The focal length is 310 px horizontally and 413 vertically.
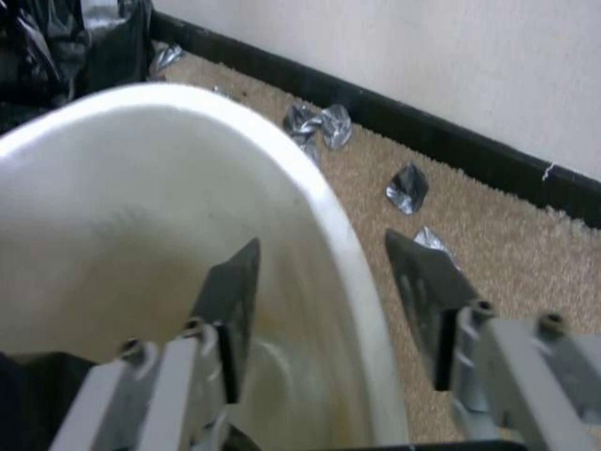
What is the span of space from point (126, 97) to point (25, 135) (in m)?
0.054

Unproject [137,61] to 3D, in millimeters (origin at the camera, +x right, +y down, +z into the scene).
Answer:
(-290, -223, 541)

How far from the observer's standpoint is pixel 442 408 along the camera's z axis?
1.058ft

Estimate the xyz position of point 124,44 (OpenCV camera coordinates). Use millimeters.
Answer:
(-323, -254, 559)

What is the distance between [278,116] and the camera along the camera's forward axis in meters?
0.509

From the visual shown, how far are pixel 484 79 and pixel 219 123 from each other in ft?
1.078

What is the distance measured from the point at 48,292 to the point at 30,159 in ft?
0.187

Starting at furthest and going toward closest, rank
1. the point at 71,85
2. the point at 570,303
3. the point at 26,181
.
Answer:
the point at 71,85 > the point at 570,303 > the point at 26,181

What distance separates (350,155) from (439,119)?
0.126 meters

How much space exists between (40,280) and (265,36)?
404mm

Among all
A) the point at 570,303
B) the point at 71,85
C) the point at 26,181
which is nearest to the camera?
the point at 26,181

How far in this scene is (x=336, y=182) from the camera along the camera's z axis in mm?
450

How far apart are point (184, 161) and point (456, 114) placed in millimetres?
358

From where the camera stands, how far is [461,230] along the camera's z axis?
1.302ft

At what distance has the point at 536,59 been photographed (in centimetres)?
30.4

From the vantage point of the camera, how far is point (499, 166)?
0.394 metres

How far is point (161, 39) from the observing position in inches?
24.09

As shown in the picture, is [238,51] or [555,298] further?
[238,51]

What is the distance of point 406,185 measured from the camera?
0.425 metres

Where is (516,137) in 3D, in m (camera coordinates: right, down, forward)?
(0.263, -0.083, 0.370)

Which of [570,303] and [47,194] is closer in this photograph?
[47,194]

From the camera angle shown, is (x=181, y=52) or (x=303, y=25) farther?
(x=181, y=52)

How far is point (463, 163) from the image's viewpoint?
416mm
